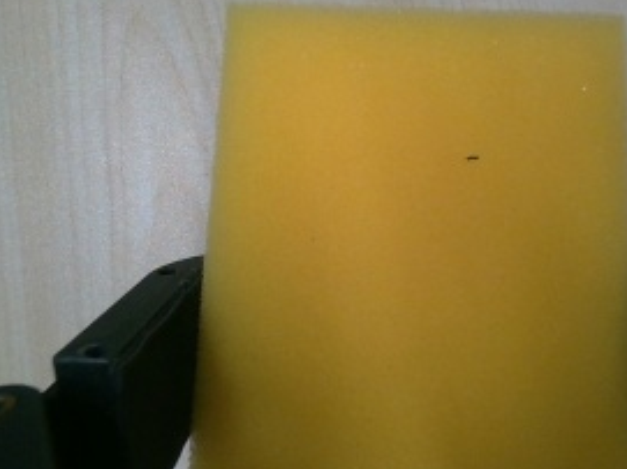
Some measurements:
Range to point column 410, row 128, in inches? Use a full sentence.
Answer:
Point column 410, row 128 appears at a camera distance of 3.1 in.
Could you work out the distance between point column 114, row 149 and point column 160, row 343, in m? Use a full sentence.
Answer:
A string stretched from point column 114, row 149 to point column 160, row 343 would measure 0.067 m.
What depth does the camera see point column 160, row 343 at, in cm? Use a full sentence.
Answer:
From the viewpoint of this photo, point column 160, row 343 is 7.3 cm away.
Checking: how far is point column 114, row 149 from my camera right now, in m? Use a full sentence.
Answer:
In this image, the depth of point column 114, row 149 is roughly 0.124 m.
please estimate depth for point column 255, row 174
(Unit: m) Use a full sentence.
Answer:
The range from the camera to point column 255, row 174 is 0.072 m.
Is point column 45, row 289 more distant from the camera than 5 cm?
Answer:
yes
